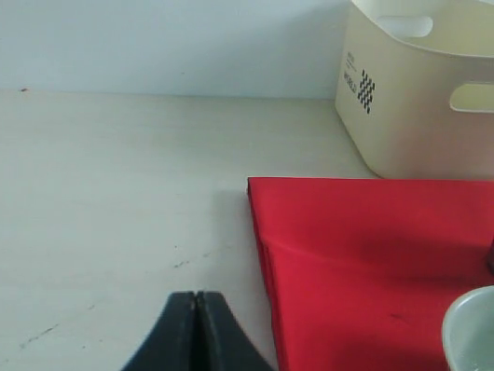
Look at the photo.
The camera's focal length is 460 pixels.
Input: What's the distance between the gripper's fingertips and the cream bin at 419,93? [meters]
Output: 0.403 m
